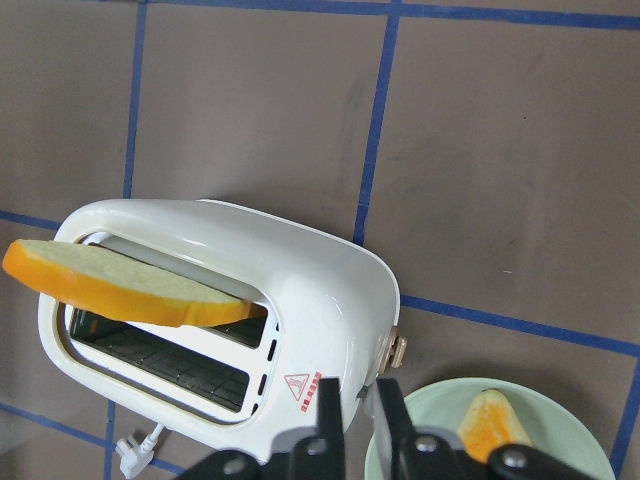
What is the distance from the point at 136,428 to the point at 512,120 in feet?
1.603

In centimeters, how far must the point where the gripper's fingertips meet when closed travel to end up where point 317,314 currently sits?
9.9

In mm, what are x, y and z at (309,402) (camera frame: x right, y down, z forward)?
(-9, 93, 258)

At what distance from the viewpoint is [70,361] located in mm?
302

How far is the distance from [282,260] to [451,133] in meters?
0.195

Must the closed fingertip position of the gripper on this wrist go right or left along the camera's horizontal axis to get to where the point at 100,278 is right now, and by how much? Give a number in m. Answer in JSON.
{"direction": "left", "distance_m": 0.113}

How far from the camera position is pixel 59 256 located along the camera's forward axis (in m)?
0.224

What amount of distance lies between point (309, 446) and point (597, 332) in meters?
0.334

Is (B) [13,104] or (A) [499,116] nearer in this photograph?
(A) [499,116]

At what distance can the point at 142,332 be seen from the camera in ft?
1.139

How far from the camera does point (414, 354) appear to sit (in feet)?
1.341

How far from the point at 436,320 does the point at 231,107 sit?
10.52 inches

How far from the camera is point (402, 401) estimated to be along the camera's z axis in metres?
0.138

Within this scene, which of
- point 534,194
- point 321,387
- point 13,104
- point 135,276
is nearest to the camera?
point 321,387

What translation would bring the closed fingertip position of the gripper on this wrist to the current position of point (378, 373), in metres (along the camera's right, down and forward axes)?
(0.027, 0.038, 0.174)

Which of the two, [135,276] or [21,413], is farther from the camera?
[21,413]

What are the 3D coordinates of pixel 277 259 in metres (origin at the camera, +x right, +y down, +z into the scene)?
(-0.028, 0.013, 0.268)

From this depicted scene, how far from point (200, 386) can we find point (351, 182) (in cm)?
20.8

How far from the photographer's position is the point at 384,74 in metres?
0.387

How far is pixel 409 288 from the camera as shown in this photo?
1.322 ft

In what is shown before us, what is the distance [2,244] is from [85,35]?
25.9 cm

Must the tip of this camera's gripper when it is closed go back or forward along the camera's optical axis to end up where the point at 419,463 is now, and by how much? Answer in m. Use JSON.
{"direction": "back", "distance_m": 0.054}

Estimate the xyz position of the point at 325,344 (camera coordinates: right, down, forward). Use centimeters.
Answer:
(0.0, 5.9, 25.5)

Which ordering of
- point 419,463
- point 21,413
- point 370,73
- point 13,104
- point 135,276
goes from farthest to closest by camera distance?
point 21,413 > point 13,104 > point 370,73 > point 135,276 > point 419,463

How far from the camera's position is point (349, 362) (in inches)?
9.98

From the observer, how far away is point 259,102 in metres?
0.420

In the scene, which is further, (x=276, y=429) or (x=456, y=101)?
(x=456, y=101)
